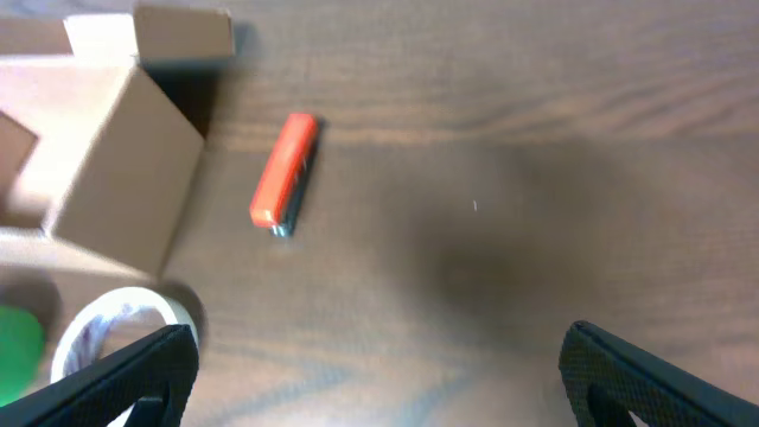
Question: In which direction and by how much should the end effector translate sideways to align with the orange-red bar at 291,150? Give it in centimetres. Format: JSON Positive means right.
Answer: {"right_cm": -6.7}

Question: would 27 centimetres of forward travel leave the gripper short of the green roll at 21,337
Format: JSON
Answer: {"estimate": false}

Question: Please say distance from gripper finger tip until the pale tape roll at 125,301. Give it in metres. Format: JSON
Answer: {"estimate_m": 0.273}

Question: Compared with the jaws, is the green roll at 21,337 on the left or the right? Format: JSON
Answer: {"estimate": "left"}

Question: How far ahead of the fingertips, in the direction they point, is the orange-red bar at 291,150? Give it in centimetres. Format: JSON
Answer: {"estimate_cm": 21.9}

